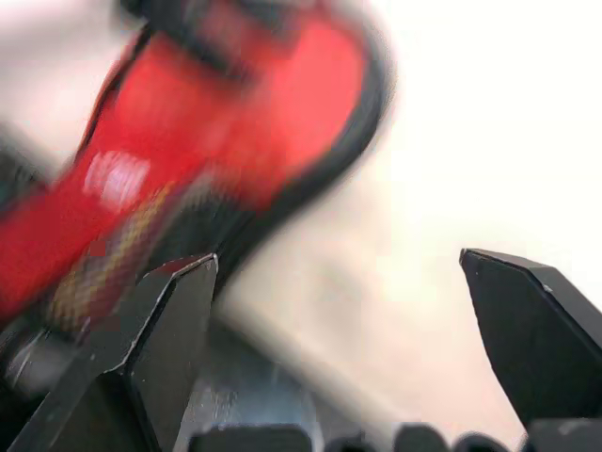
Measure the straight-line distance from the point at [532, 369] to the point at [170, 331].
A. 0.327 m
B. 0.152 m
C. 0.071 m
D. 0.033 m
C
Depth to the point at [574, 314], please.
A. 0.065 m
B. 0.118 m
A
Can you measure the point at [574, 314] to the point at [599, 417]?
A. 0.017 m
B. 0.027 m
A
Give me the depth of the point at [170, 331].
A. 0.070 m
B. 0.176 m
C. 0.111 m
A
What distance is the point at [208, 279] from the camera at?
A. 0.045 m
B. 0.098 m
C. 0.021 m
B
is the point at [181, 395] closer than 0.2 m to the camera
A. Yes
B. No
A
Tell me the distance from the viewpoint to the point at [532, 369].
A. 0.072 m
B. 0.142 m
C. 0.101 m
D. 0.051 m
A
